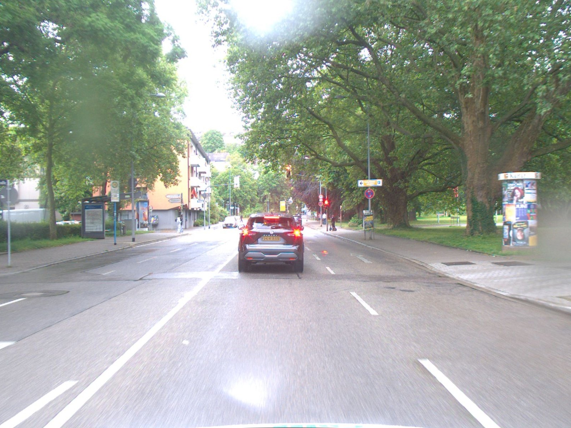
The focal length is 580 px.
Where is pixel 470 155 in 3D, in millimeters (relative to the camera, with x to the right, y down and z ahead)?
(9330, -2814, 29007)

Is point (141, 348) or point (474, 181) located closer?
point (141, 348)

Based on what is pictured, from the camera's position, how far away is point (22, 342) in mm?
7174

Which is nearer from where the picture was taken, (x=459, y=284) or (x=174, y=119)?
(x=459, y=284)

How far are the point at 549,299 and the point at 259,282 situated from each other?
6155mm

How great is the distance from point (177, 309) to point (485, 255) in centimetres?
1438

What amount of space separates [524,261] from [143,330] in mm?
14073

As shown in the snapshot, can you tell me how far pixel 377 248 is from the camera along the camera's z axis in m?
28.0

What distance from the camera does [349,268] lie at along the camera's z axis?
17.7 meters

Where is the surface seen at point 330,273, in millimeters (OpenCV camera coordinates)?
(1224, 1541, 15644)

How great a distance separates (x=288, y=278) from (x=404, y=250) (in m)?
11.8

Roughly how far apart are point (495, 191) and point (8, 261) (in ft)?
72.1

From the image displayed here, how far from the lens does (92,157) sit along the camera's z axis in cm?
4148

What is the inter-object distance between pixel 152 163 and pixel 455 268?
105 feet

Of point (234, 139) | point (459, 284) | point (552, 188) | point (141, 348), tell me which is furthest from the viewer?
point (234, 139)

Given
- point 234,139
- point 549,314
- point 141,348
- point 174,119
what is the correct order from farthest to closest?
point 234,139 → point 174,119 → point 549,314 → point 141,348

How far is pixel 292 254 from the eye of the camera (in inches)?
594

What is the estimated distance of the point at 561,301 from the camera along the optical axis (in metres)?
10.2

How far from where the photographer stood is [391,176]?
154ft

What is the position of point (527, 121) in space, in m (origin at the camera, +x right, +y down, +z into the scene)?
(12.14, -4.42, 28.77)

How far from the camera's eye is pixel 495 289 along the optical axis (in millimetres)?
12975

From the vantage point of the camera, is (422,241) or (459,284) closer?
(459,284)

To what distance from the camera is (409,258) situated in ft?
70.1
